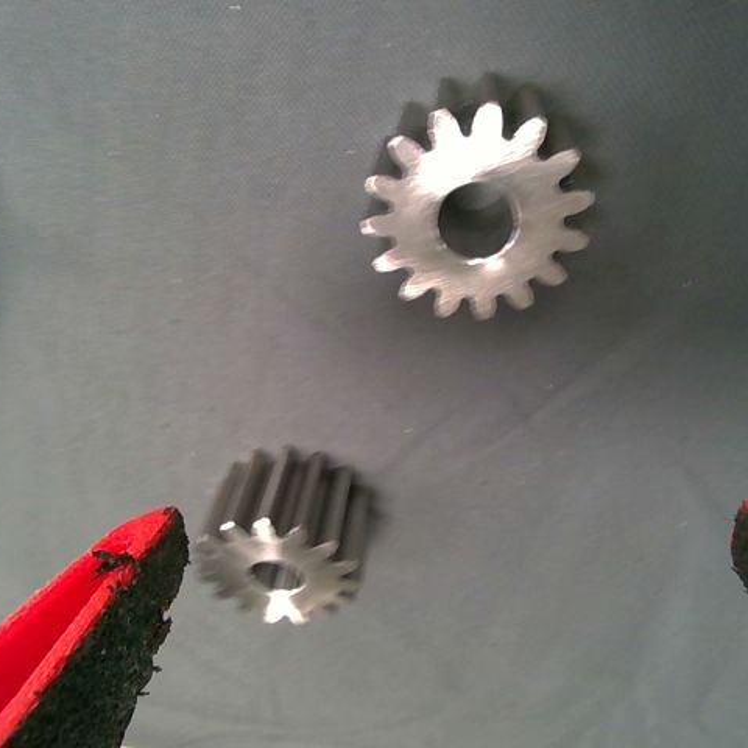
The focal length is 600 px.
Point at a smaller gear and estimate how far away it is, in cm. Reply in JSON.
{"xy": [281, 546], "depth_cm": 16.3}
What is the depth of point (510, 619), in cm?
22.5
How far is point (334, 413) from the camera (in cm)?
17.1
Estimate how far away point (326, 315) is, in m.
0.15
